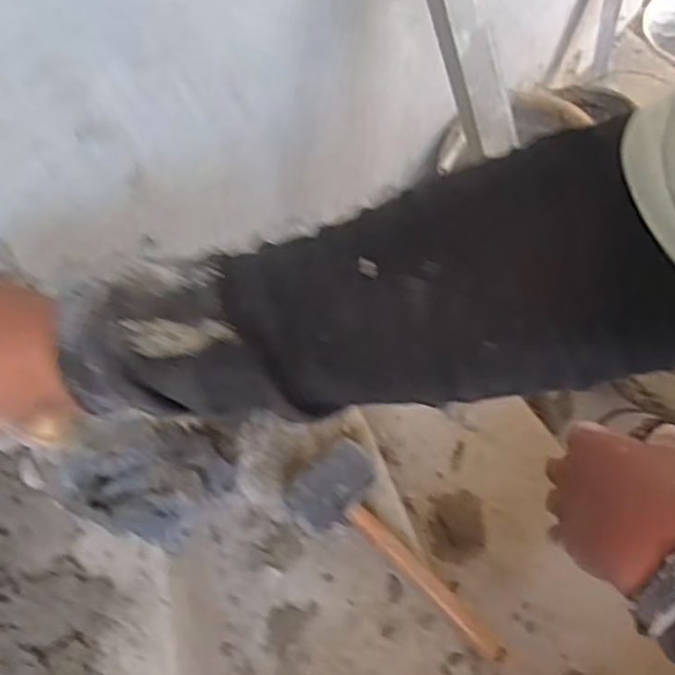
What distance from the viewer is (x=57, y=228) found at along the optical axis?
0.56 metres

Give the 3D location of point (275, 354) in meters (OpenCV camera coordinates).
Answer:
(-0.025, 0.007, 0.286)

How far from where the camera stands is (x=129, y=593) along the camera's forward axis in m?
0.63

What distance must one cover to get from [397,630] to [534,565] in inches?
10.57

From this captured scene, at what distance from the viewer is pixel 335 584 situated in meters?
0.79

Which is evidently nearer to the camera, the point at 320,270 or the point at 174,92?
the point at 320,270

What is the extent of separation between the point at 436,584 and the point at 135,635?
12.71 inches

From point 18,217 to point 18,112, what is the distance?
86 millimetres

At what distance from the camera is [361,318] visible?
281 millimetres

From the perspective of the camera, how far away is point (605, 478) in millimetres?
422

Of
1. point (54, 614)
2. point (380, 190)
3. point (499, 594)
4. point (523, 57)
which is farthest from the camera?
point (523, 57)

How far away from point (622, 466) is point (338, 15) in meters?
0.49

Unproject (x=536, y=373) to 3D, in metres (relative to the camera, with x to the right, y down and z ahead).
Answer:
(0.084, 0.015, 0.300)

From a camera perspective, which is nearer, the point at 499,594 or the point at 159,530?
the point at 159,530

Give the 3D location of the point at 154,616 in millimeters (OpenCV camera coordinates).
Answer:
(-159, 244, 625)

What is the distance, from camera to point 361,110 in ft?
2.81

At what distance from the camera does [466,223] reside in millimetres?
307

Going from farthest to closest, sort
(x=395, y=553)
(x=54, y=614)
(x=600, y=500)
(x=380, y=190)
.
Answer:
(x=380, y=190) → (x=395, y=553) → (x=54, y=614) → (x=600, y=500)

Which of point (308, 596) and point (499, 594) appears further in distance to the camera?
point (499, 594)

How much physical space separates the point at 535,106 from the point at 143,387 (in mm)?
1007

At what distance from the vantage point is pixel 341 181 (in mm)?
953

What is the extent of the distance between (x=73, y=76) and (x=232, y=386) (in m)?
0.29

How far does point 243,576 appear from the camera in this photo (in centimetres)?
79.6
